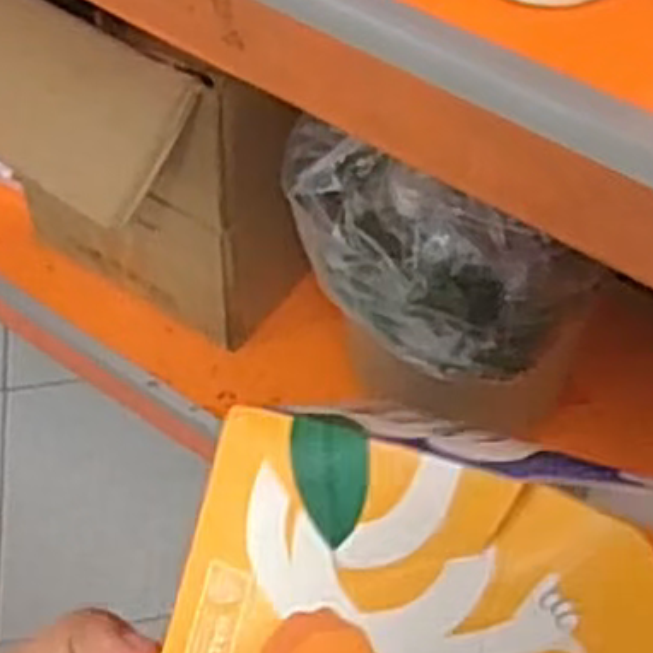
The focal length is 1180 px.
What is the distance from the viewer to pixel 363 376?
1178 millimetres

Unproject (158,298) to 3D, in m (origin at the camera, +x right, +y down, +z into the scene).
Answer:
(-0.165, -0.029, 1.161)

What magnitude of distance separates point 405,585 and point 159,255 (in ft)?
2.99

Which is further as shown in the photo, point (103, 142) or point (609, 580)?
point (103, 142)

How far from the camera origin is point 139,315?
1.17m

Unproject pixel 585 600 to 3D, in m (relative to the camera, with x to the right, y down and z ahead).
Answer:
(0.048, 0.050, 0.224)

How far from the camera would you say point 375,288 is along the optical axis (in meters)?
0.85

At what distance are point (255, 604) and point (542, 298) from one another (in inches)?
23.40

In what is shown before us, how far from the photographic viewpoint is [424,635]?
23.3 centimetres

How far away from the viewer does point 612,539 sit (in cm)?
22.1

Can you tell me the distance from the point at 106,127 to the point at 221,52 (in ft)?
1.54

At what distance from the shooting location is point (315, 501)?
239 millimetres

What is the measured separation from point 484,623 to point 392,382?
3.059ft

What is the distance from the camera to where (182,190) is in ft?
3.32

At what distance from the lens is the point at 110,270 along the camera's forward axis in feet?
3.83

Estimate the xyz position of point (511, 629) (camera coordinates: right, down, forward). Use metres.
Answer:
(0.035, 0.057, 0.229)

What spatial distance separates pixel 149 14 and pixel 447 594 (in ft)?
1.04

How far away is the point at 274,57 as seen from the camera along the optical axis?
453mm
